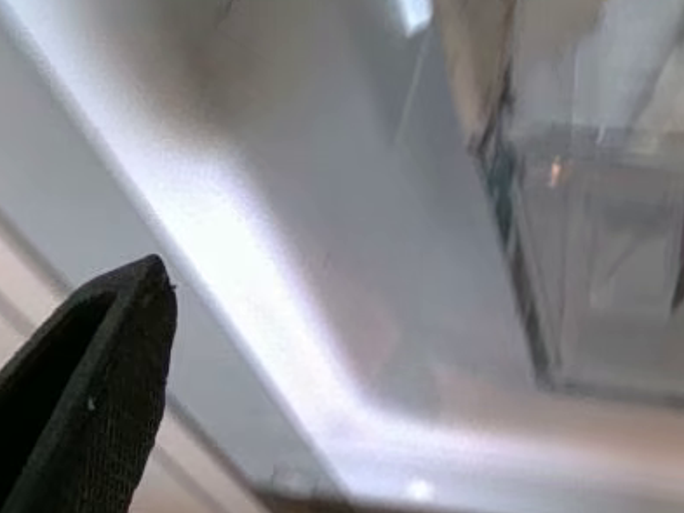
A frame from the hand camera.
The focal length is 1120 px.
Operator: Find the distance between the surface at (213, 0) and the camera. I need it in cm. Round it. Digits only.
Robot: 15
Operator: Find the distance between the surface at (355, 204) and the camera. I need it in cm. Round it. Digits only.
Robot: 19
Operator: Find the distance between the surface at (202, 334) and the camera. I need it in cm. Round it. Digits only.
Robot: 22
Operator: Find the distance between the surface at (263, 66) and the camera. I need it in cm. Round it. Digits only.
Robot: 16
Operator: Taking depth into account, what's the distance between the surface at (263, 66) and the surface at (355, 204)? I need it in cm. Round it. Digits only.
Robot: 4
